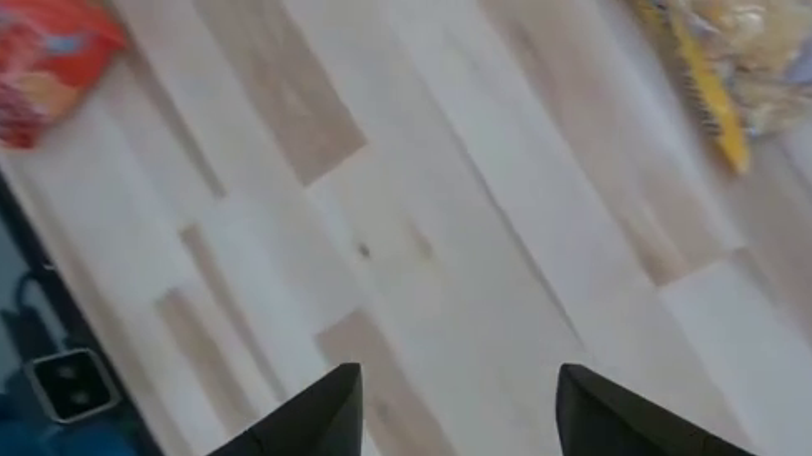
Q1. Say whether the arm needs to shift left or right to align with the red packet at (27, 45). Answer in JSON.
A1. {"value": "left"}

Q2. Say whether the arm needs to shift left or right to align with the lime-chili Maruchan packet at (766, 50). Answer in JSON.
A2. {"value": "right"}

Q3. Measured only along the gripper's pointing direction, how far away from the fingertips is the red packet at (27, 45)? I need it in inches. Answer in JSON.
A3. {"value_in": 9.4}

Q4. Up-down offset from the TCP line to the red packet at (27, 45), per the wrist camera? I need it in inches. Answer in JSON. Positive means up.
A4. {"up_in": 3.3}

